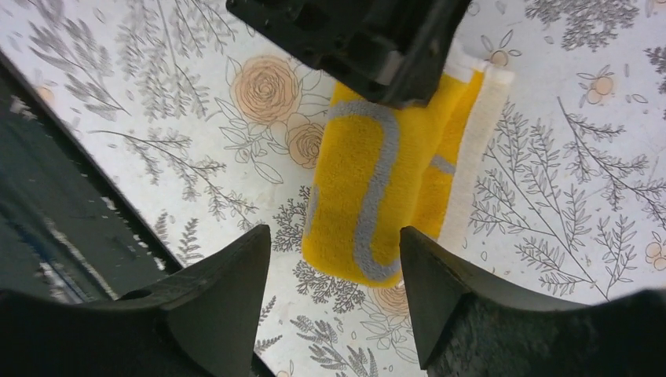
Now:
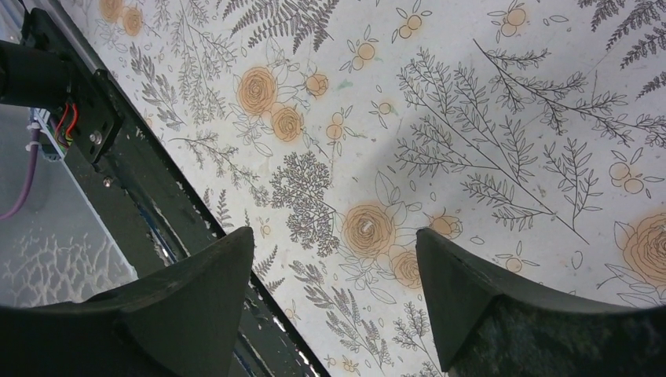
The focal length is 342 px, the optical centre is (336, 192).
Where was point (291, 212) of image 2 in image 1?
[302, 258]
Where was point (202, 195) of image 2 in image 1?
[153, 221]
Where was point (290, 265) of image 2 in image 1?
[293, 320]
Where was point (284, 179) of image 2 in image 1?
[297, 216]
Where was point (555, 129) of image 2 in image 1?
[612, 204]
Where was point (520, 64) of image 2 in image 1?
[596, 135]
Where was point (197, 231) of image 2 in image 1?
[140, 271]
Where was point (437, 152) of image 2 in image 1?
[496, 210]
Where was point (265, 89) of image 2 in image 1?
[280, 91]
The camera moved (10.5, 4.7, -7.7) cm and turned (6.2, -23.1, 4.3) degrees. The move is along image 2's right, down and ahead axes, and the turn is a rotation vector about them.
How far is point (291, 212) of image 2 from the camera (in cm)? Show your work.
Same point in image 1: (302, 258)
Lens distortion: small
Without the rotation = (302, 258) rotated by (-6.2, 23.1, -4.3) degrees = (451, 299)
Parallax in x = 451 - 291 = 160 px
Pixels from centre = 451 - 336 = 115 px
Depth = (focal length · move right - pixels from centre · move ahead) / parallax = (342 · 10.5 - 115 · (-7.7)) / 160 = (3591 - (-885.5)) / 160 = 4476.5 / 160 = 28.0 cm
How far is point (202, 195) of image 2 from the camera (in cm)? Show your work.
Same point in image 1: (153, 221)
Lens distortion: small
Without the rotation = (153, 221) rotated by (-6.2, 23.1, -4.3) degrees = (308, 261)
Parallax in x = 308 - 202 = 106 px
Pixels from centre = 308 - 336 = -28 px
Depth = (focal length · move right - pixels from centre · move ahead) / parallax = (342 · 10.5 - (-28) · (-7.7)) / 106 = (3591 - 215.6) / 106 = 3375.4 / 106 = 31.8 cm
